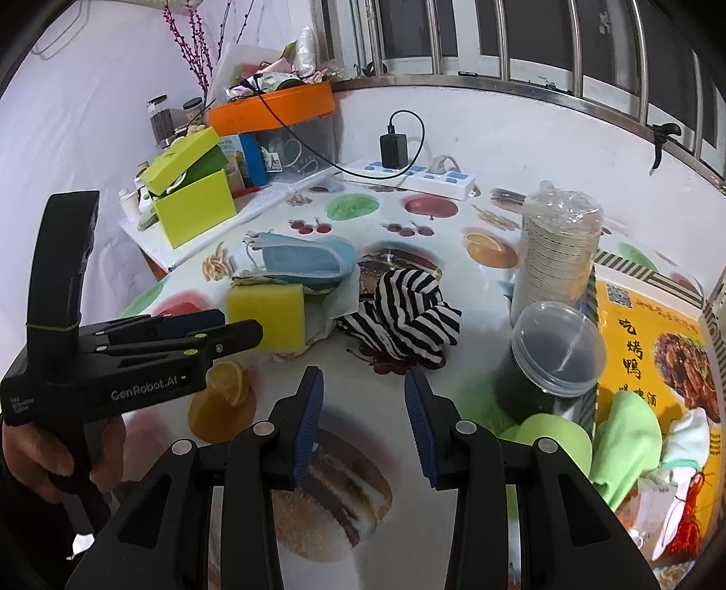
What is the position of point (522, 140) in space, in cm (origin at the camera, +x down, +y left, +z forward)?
(-30.5, -30.0, 38.8)

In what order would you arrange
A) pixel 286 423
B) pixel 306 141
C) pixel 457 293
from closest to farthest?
pixel 286 423 → pixel 457 293 → pixel 306 141

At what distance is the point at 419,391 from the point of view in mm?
101

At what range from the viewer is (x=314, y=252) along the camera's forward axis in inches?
8.41

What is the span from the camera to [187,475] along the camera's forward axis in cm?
5.1

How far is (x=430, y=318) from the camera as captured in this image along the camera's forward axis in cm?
18.8

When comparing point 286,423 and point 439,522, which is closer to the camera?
point 286,423

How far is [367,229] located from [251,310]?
8.78 inches

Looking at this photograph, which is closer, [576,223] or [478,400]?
[576,223]

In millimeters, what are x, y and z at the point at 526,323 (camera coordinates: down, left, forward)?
(12, -104, 154)

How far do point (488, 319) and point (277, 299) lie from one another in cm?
18.0

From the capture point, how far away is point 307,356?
8.88 inches

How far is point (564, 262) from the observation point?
15.2 centimetres

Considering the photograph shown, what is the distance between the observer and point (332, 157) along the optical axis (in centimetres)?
63.9

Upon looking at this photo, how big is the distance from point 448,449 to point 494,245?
30.7 cm

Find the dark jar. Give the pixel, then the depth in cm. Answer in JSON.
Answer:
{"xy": [551, 358], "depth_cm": 13.5}

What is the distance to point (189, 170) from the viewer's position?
1.248 ft

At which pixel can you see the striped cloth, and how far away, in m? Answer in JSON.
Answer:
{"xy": [402, 312], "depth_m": 0.196}

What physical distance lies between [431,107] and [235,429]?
0.612 m
